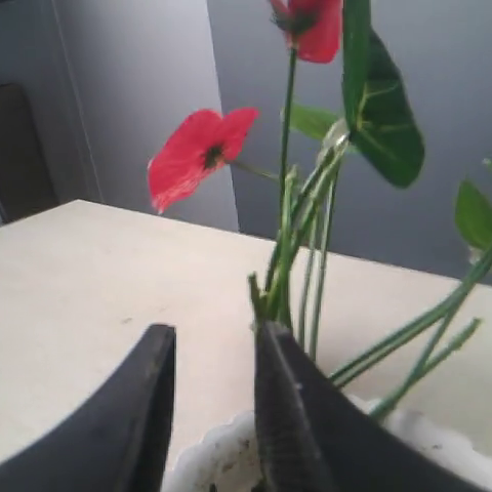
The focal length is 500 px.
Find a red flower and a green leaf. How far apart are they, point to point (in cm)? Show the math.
Red flower: pixel (208, 138), depth ≈ 34.5 cm
Green leaf: pixel (386, 135), depth ≈ 20.1 cm
Offset across the image ≈ 7.7 cm
Depth offset = 34.5 - 20.1 = 14.4 cm
Distance = √(offset across the image² + depth offset²) = √(7.7² + 14.4²) = 16.3 cm
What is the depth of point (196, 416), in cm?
32.8
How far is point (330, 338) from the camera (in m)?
0.38
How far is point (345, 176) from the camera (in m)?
0.77
